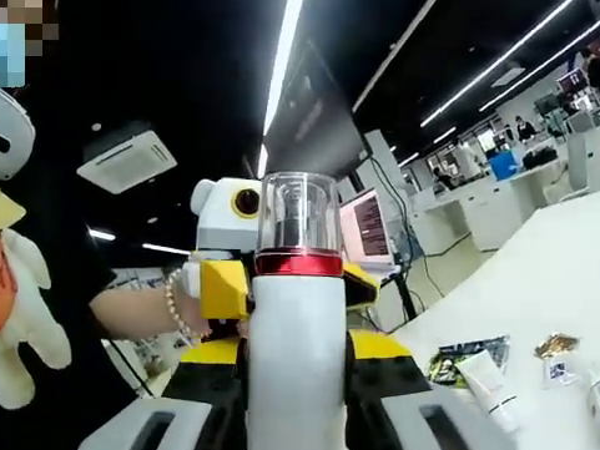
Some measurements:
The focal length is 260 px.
Query: i need the depth for the point at (425, 20)
Result: From where the picture was taken, the point at (425, 20) is about 2.15 metres away.
Query: Which one is deeper in the image, the point at (96, 156) or the point at (439, 273)?
Result: As for the point at (439, 273) and the point at (96, 156), the farther away is the point at (439, 273).
Query: The point at (504, 218) or the point at (277, 25), farther from camera?
Result: Ranking the point at (504, 218) and the point at (277, 25) by depth, the farther comes out as the point at (504, 218).
Query: What's the 3D distance the point at (277, 25) to the point at (226, 60)?
Result: A string stretched from the point at (277, 25) to the point at (226, 60) would measure 0.54 metres.
Query: How far is the point at (96, 156) from the point at (91, 161)?
Result: The estimated distance from the point at (91, 161) to the point at (96, 156) is 0.08 metres.
Query: Please compute the straight-line distance between the point at (504, 218) and the point at (425, 20).
Result: The direct distance between the point at (504, 218) and the point at (425, 20) works out to 2.44 metres.
Query: Give me the range from the camera to the point at (226, 60).
Result: As far as I can tell, the point at (226, 60) is 1.92 metres from the camera.
Query: From this vantage point, how far off is the point at (91, 161)?
Result: The point at (91, 161) sits 2.05 metres from the camera.
